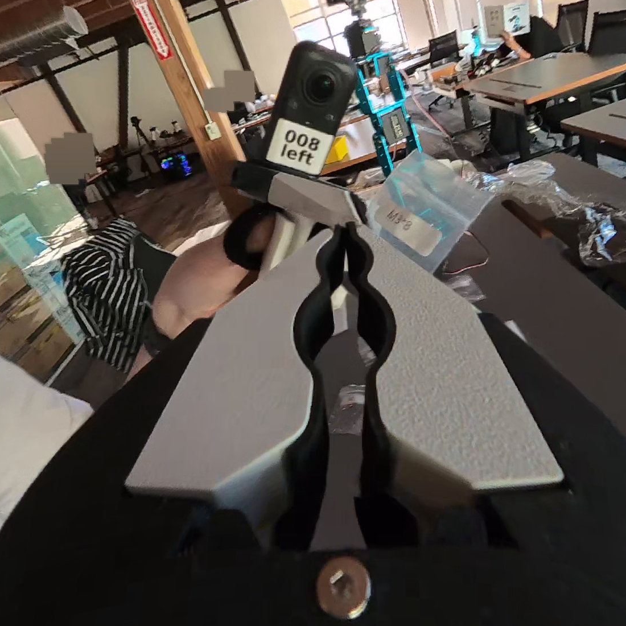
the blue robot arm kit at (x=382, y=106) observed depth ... 22.5 inches.
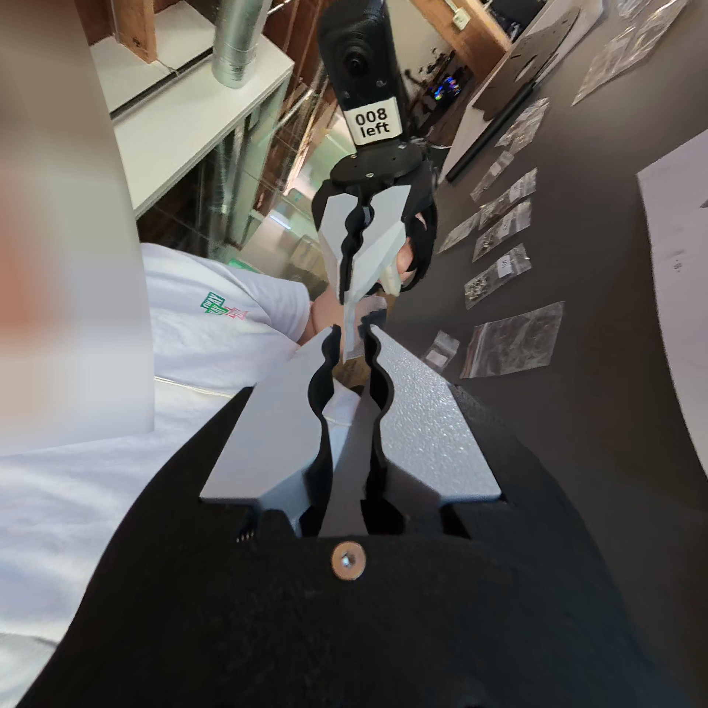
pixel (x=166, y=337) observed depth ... 12.3 inches.
